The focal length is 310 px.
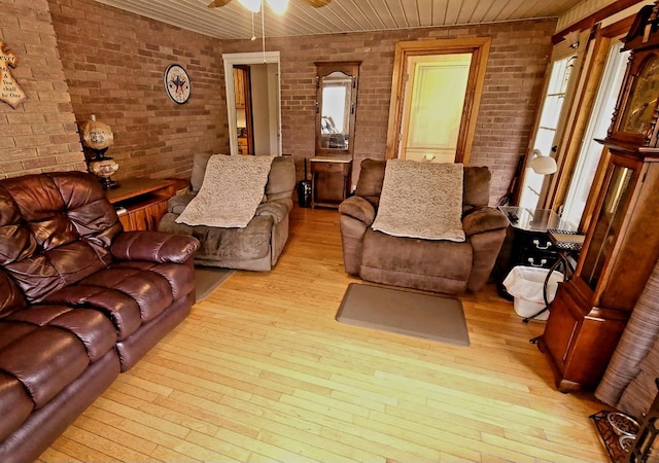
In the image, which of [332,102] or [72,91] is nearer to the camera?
[72,91]

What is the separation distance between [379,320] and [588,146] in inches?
86.3

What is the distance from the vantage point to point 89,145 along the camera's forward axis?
260cm

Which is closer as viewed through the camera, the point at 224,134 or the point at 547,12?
the point at 547,12

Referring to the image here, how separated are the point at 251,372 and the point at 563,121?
3253 mm

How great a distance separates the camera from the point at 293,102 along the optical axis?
15.4 ft

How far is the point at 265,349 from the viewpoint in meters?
1.94

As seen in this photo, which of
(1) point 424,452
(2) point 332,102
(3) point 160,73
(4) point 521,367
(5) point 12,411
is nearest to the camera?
(5) point 12,411

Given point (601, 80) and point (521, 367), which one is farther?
point (601, 80)

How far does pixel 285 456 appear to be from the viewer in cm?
134

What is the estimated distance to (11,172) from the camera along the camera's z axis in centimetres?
199

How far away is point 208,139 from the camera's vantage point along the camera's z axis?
4.68 m

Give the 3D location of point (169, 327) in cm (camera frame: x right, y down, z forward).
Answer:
(-100, 60, 194)

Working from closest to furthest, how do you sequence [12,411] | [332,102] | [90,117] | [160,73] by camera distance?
[12,411]
[90,117]
[160,73]
[332,102]

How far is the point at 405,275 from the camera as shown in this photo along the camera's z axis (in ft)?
8.36

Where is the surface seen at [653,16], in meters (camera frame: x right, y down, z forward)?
(1.30, -0.86, 1.26)

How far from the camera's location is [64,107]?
2.26 meters

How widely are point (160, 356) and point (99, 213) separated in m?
1.04

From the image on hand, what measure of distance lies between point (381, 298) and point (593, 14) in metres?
2.90

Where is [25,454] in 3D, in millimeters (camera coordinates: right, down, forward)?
(-1160, 850, 1191)

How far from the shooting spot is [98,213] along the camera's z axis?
6.86 feet

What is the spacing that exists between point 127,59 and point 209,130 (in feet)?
4.86

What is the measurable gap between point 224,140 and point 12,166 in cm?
330
